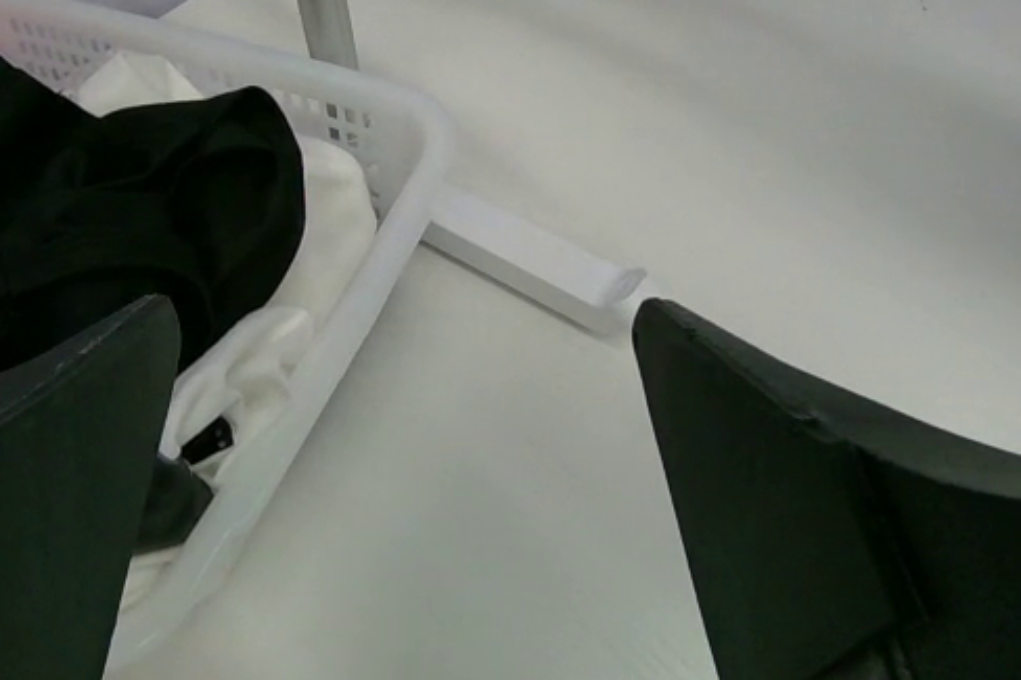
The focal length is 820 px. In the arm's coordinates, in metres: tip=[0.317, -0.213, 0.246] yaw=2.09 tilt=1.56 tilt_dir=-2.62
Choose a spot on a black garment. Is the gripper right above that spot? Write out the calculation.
Black garment: at (55, 212)
Where the gripper would land: (495, 634)
Gap right in the image ≈ -0.132 m
Gap up in the image ≈ 0.094 m
Image right, in the arm's axes = (cos(yaw), sin(yaw)) = (cos(2.09), sin(2.09)) = (-0.496, 0.868)
Image up, in the arm's axes = (-sin(yaw), cos(yaw)) = (-0.868, -0.496)
Move = gap right · image right + gap up · image up = -0.132 · (-0.496, 0.868) + 0.094 · (-0.868, -0.496) = (-0.016, -0.161) m
New position = tip + move = (0.317, -0.213) + (-0.016, -0.161) = (0.301, -0.374) m
Length of the move = √((-0.016)² + (-0.161)²) = 0.162 m
Lined up (within 0.02 m)? 0.162 ≥ 0.02, so no
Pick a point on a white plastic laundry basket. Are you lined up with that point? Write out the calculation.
White plastic laundry basket: at (394, 128)
Where the gripper would land: (495, 634)
Gap right in the image ≈ -0.031 m
Gap up in the image ≈ 0.193 m
Image right, in the arm's axes = (cos(yaw), sin(yaw)) = (cos(2.09), sin(2.09)) = (-0.496, 0.868)
Image up, in the arm's axes = (-sin(yaw), cos(yaw)) = (-0.868, -0.496)
Move = gap right · image right + gap up · image up = -0.031 · (-0.496, 0.868) + 0.193 · (-0.868, -0.496) = (-0.152, -0.123) m
New position = tip + move = (0.317, -0.213) + (-0.152, -0.123) = (0.165, -0.336) m
Length of the move = √((-0.152)² + (-0.123)²) = 0.196 m
Lined up (within 0.02 m)? 0.196 ≥ 0.02, so no
